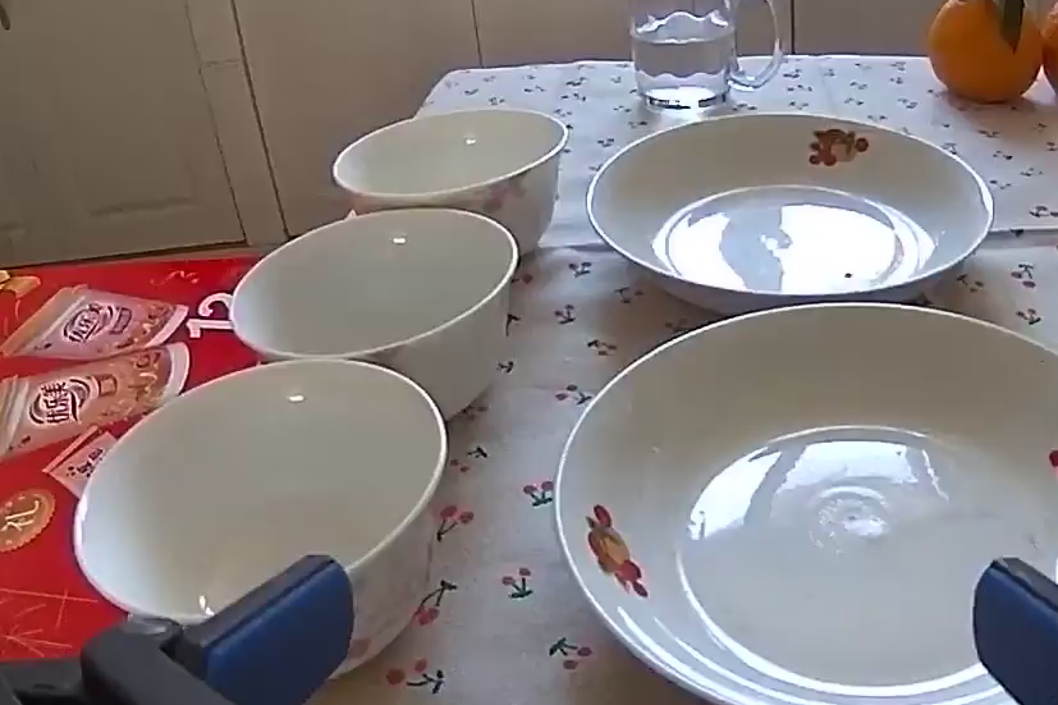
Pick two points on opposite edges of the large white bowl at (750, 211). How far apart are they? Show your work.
Actual size ≈ 18.1 cm
Edge pixels: (592, 222), (988, 194)
Size in pixels = √((988 - 592)² + (222 - 194)²) = 397 px
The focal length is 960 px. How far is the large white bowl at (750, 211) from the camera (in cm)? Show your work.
Distance from the camera = focal length · actual size / size in pixels = 960 · 18.1 / 397 = 43.8 cm
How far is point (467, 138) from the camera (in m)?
0.47
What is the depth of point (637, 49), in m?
0.59
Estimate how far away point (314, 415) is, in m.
0.28
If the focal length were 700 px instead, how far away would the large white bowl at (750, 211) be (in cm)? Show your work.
Distance from the camera = focal length · actual size / size in pixels = 700 · 18.1 / 397 = 31.9 cm
